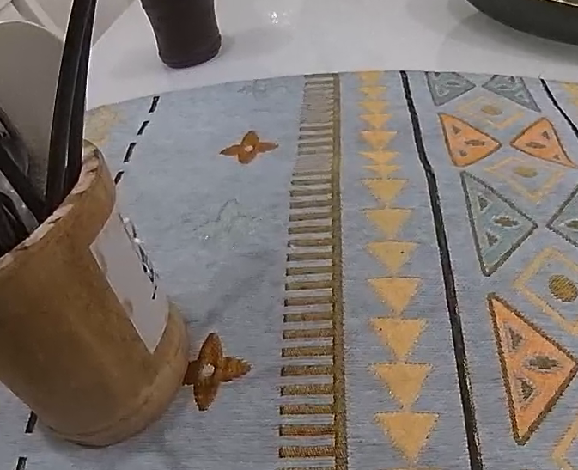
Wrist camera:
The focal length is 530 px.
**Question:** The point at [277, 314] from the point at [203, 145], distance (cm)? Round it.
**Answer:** about 19cm

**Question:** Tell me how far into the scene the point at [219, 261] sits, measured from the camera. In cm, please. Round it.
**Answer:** about 31cm

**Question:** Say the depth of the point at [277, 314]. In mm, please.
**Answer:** about 273mm

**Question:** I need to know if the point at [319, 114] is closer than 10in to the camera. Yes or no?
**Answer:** no

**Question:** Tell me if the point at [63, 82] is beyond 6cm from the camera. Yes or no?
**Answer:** yes

